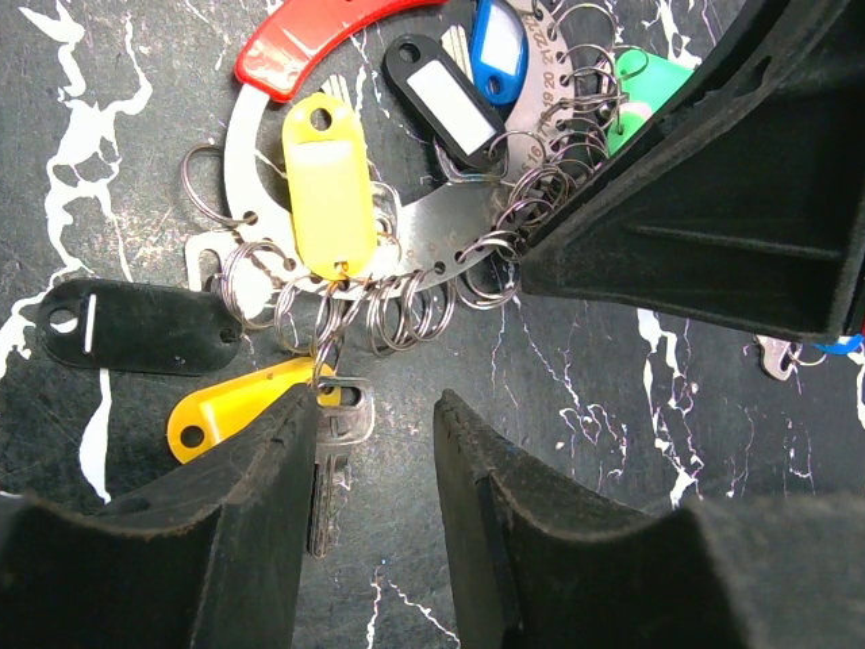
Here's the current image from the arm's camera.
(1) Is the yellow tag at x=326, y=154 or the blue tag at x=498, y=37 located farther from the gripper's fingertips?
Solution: The blue tag
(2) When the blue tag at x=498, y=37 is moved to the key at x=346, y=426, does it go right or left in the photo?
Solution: Left
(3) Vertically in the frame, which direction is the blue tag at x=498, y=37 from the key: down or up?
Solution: Up
